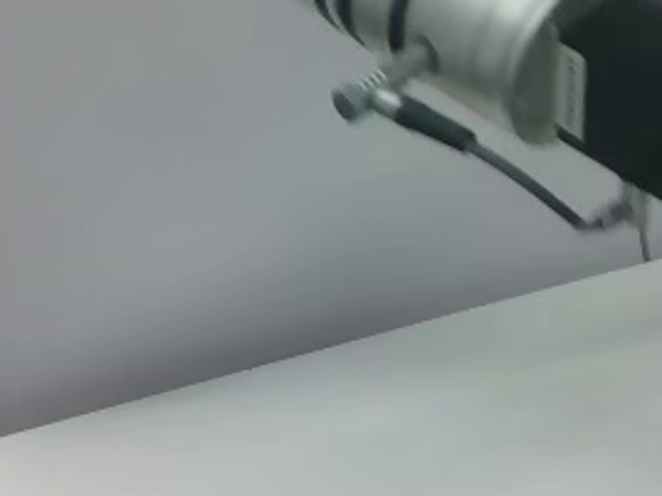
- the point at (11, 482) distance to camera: 722 millimeters
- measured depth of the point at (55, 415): 825 millimeters
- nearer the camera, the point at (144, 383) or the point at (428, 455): The point at (428, 455)
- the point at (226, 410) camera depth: 753 millimeters
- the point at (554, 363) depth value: 710 millimeters
